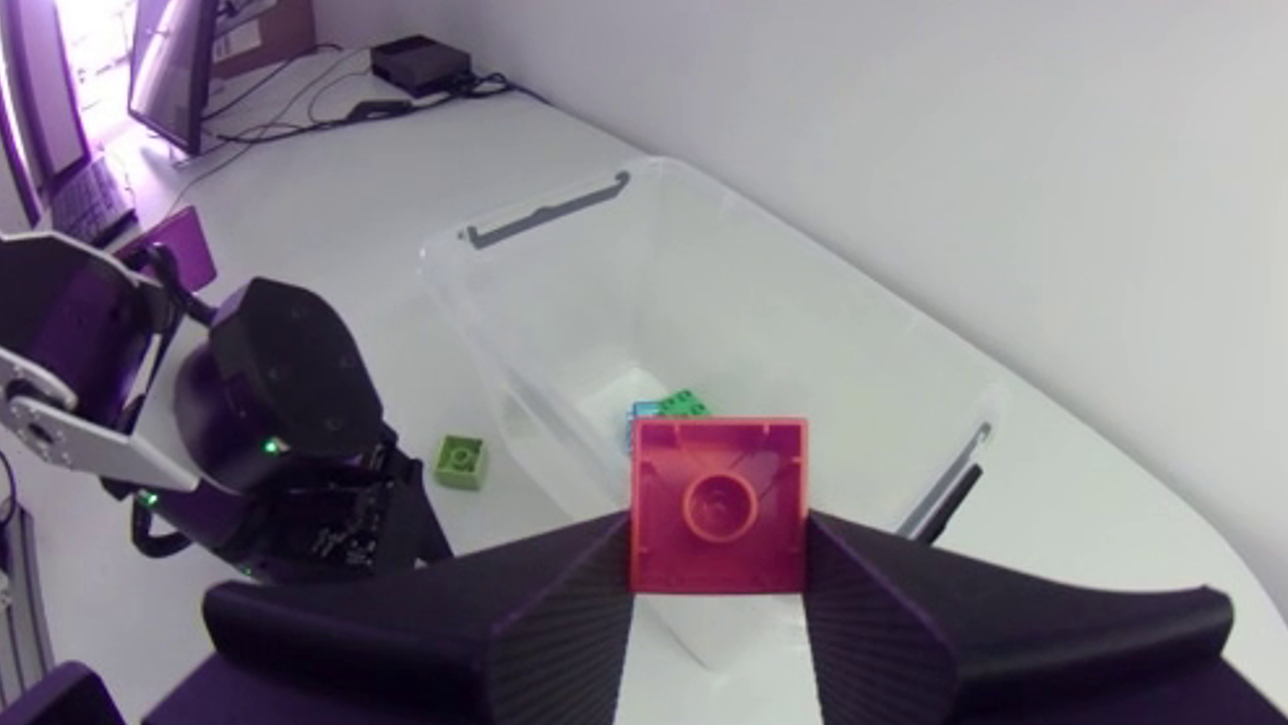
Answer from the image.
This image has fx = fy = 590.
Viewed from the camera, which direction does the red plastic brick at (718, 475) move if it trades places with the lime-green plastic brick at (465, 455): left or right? Left
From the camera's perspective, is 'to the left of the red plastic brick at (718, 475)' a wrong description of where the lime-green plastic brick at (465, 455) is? No
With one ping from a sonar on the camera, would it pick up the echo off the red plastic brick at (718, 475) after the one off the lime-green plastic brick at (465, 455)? No
